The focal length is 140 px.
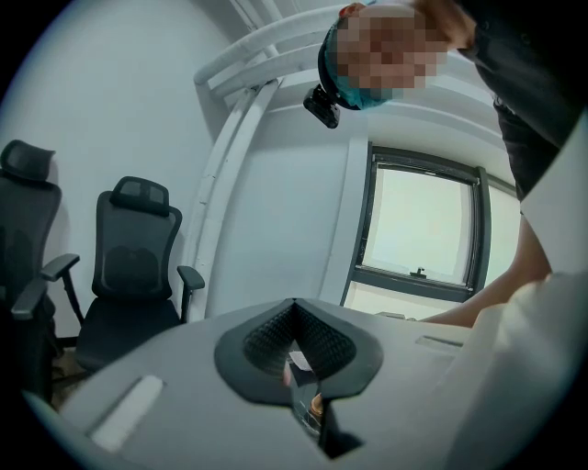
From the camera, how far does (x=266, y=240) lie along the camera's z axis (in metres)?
0.752

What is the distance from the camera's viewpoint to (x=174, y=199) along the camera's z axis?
786 mm

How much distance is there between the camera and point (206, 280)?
630mm

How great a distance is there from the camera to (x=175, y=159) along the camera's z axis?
727 mm

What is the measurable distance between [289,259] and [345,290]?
1.321 feet

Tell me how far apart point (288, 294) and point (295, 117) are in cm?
113.0

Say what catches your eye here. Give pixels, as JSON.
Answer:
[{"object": "window", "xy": [427, 230]}]

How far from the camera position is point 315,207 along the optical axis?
0.671m

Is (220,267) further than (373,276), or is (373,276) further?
(220,267)

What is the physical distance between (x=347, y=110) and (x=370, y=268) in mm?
1014

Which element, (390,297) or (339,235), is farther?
(390,297)

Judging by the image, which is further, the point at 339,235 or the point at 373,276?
the point at 373,276

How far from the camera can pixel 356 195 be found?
58.6 centimetres

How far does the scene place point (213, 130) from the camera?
0.917m

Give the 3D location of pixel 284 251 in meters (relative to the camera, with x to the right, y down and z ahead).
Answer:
(-0.048, 0.104, 0.702)

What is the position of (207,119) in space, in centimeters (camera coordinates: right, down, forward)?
(-70.5, -91.5, 83.2)

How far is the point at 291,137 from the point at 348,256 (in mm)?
797

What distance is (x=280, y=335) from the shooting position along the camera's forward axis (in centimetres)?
8.3
